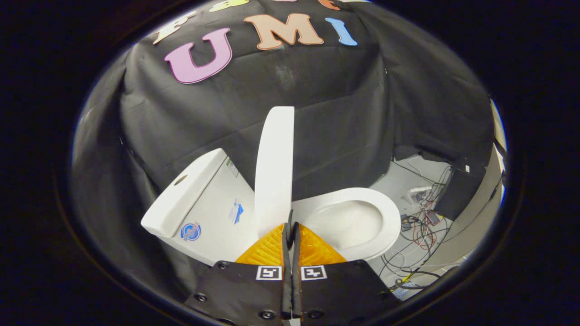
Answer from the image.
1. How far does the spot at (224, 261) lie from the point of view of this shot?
2.5 in.
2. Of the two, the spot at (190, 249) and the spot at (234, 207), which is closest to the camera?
The spot at (190, 249).
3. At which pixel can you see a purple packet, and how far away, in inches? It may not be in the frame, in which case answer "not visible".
not visible
